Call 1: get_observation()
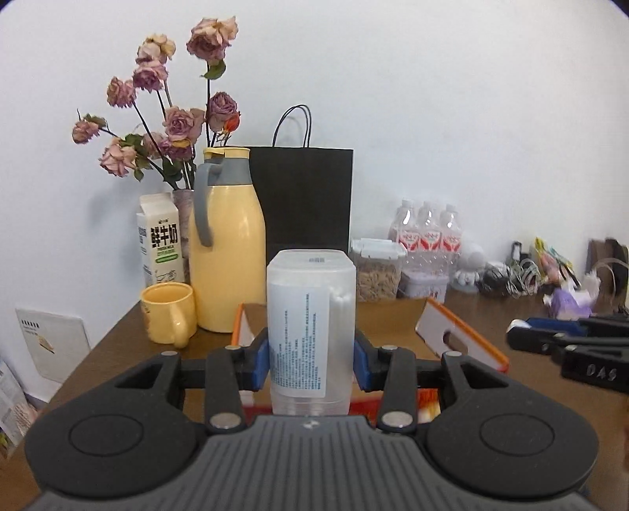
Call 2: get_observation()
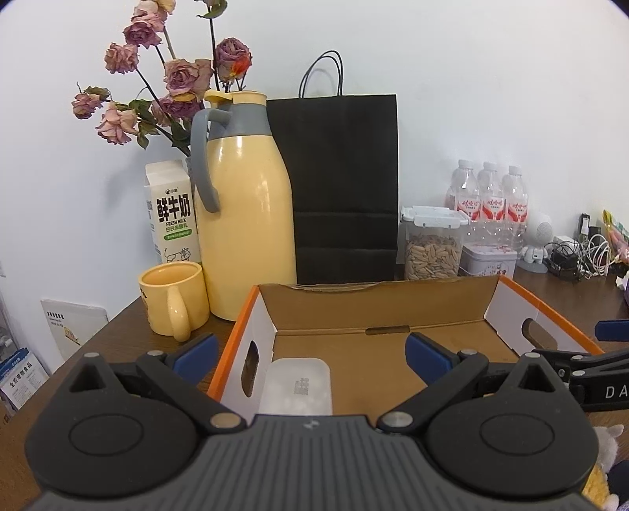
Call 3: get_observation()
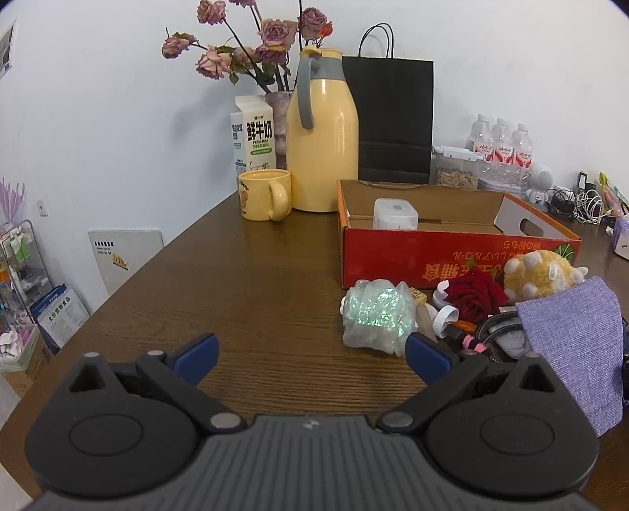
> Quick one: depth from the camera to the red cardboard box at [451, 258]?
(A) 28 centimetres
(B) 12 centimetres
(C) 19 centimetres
(A)
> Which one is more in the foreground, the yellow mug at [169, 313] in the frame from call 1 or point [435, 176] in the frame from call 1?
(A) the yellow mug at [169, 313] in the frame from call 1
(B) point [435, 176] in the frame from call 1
(A)
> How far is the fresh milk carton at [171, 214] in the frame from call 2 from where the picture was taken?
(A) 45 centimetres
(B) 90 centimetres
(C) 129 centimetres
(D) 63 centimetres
(A)
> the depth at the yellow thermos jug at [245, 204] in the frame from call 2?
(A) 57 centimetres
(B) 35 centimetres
(B)
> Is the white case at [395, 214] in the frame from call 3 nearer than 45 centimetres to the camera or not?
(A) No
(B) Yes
(B)
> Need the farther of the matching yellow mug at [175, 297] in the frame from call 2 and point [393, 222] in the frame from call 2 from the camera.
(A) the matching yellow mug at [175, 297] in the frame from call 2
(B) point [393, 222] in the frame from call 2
(B)
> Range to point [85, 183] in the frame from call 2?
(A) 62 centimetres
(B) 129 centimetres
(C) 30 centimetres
(A)
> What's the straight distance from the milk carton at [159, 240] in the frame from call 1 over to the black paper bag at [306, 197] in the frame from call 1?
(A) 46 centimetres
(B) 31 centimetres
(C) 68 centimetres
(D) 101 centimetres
(B)
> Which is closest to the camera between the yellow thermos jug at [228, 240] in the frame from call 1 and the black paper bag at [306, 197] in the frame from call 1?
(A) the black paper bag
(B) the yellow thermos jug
(B)
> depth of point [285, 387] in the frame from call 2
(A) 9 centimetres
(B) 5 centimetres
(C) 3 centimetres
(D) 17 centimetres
(D)
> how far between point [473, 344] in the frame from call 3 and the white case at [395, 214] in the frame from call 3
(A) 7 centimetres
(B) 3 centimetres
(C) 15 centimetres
(C)
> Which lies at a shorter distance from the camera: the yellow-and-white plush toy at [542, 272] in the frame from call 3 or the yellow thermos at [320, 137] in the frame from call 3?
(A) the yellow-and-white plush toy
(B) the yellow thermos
(A)
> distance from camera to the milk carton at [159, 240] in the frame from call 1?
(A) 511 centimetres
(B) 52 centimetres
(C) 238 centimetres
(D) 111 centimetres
(B)
